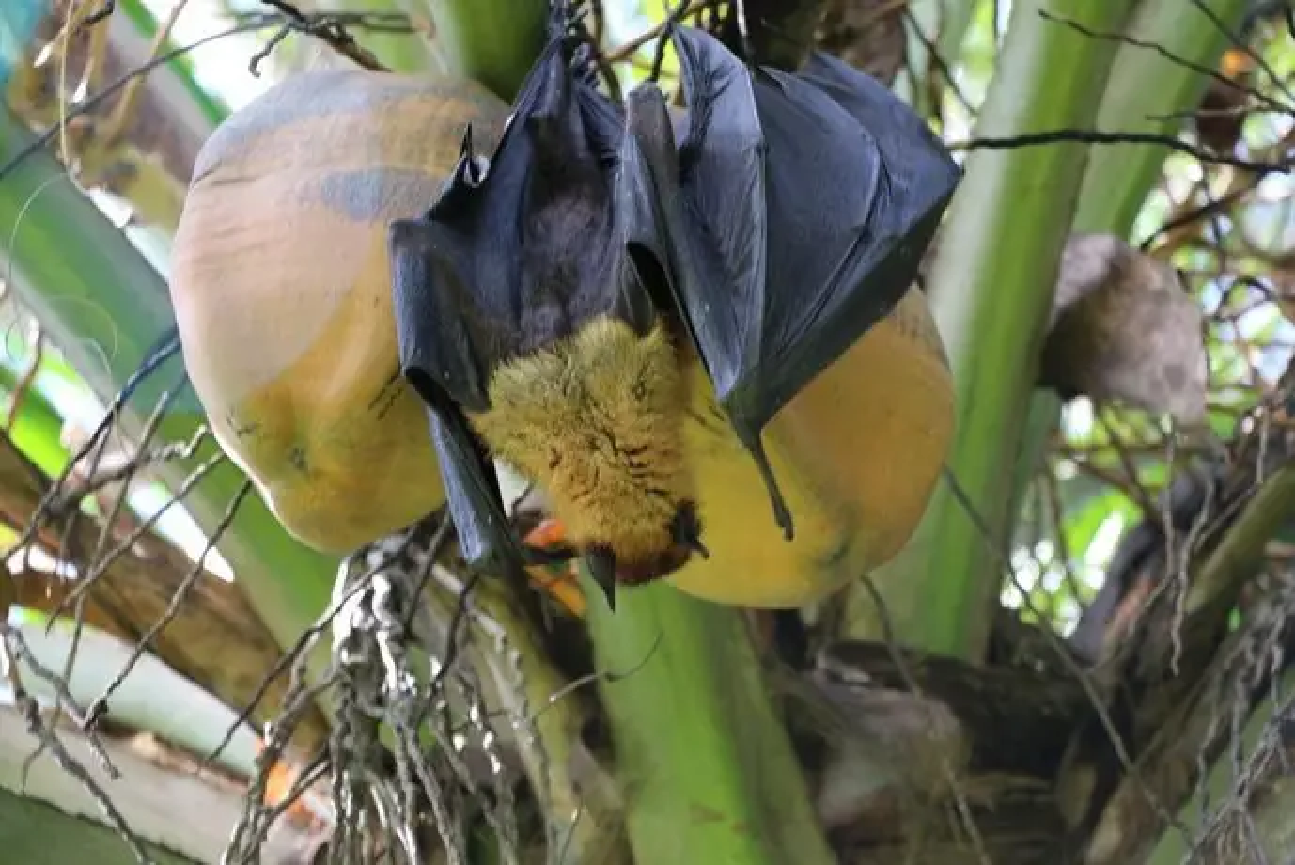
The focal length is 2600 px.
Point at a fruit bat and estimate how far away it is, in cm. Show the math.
Position in the image: (649, 284)
Endpoints: (440, 465), (880, 87)
Size in pixels = √((880 - 440)² + (465 - 87)²) = 580 px
Physical size ≈ 27.0 cm
Depth = focal length · physical size / size in pixels = 2600 · 27.0 / 580 = 121.0 cm
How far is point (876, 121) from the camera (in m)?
1.309
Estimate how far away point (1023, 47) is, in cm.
174.2
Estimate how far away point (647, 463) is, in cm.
116.6
